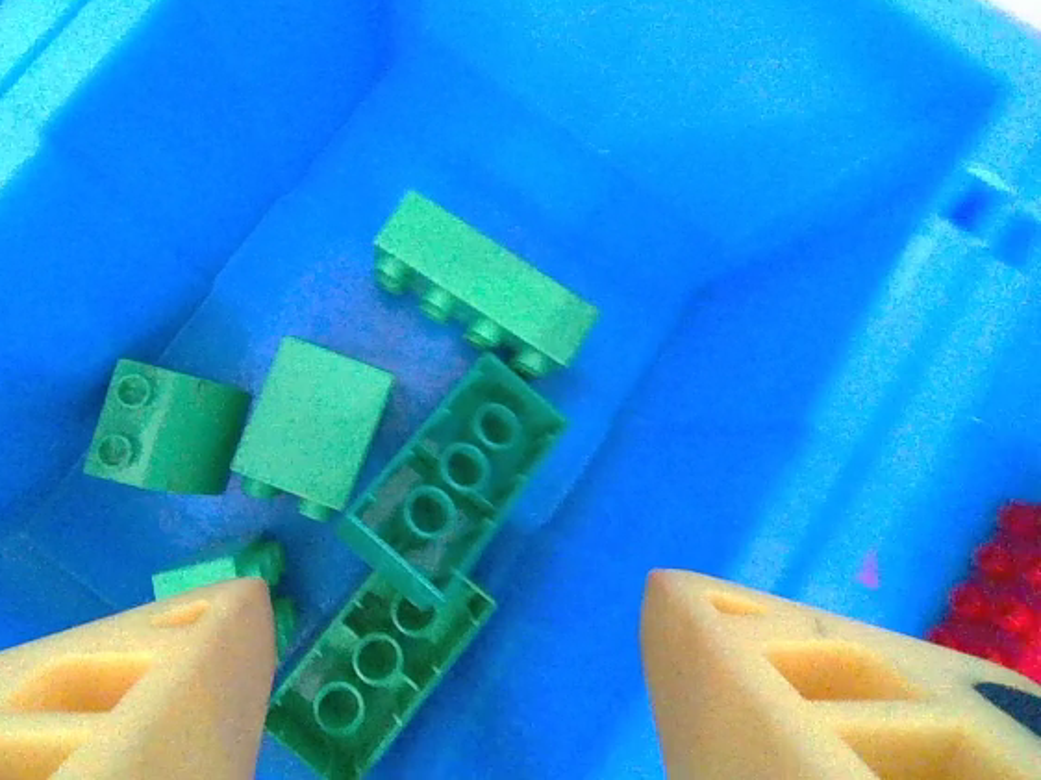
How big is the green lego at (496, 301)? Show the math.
True span ≈ 6.3 cm
Opposite edges: (384, 229), (575, 352)
Span in the image = √((575 - 384)² + (352 - 229)²) = 227 px
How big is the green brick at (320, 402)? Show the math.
True span ≈ 3.8 cm
Opposite edges: (285, 491), (340, 354)
Span in the image = √((340 - 285)² + (491 - 354)²) = 148 px
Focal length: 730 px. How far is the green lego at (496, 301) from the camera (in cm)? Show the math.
Distance = focal length · true span / span in the image = 730 · 6.3 / 227 = 20.3 cm
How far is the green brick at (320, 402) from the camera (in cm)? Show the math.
Distance = focal length · true span / span in the image = 730 · 3.8 / 148 = 18.7 cm
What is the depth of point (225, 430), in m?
0.21
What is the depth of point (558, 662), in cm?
15.0
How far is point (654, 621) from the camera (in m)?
0.09
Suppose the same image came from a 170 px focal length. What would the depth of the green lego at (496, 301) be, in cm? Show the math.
Distance = focal length · true span / span in the image = 170 · 6.3 / 227 = 4.7 cm
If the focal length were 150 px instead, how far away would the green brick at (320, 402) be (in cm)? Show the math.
Distance = focal length · true span / span in the image = 150 · 3.8 / 148 = 3.9 cm
